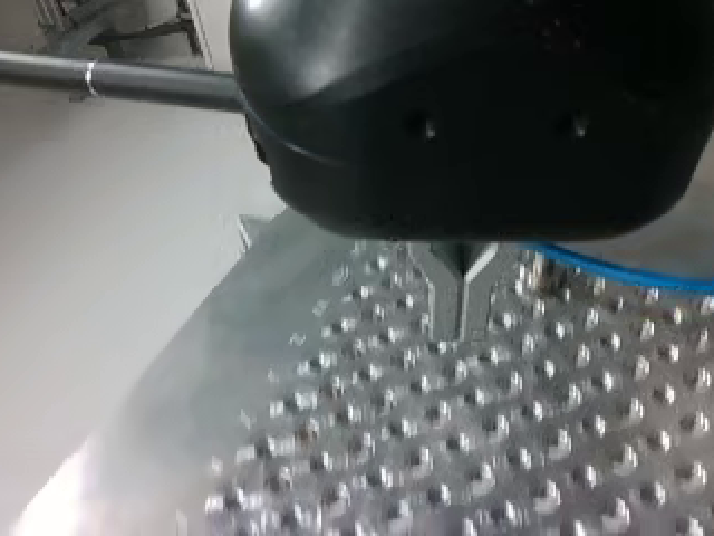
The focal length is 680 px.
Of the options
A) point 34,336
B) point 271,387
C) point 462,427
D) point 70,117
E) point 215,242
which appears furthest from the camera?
point 70,117

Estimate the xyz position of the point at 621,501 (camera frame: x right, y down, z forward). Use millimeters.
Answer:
(79, 70, 198)

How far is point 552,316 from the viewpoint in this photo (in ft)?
0.854

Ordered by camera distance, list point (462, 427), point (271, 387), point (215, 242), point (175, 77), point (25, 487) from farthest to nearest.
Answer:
point (215, 242) → point (25, 487) → point (175, 77) → point (271, 387) → point (462, 427)

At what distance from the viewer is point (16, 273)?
147.2cm

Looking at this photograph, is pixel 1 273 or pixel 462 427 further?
pixel 1 273

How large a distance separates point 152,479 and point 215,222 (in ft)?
4.335

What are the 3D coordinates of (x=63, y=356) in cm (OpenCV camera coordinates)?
(-53.1, 16.1, 127.5)

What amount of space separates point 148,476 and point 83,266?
4.363ft

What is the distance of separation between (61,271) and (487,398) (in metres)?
1.388

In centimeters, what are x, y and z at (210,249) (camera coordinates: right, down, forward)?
(-30.5, -3.9, 145.0)

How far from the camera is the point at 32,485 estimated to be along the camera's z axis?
107.1cm

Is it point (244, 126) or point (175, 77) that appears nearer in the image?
point (175, 77)

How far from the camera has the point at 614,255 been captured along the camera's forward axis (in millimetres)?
282

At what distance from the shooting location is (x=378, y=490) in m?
0.213

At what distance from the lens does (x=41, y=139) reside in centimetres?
188.8

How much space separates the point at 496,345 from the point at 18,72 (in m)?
0.499

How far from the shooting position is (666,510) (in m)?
0.194

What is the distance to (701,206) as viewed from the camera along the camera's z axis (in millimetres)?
300

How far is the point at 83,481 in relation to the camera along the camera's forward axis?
9.16 inches

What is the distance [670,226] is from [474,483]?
6.14 inches

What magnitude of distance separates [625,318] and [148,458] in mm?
181

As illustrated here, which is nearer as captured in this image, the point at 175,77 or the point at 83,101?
the point at 175,77
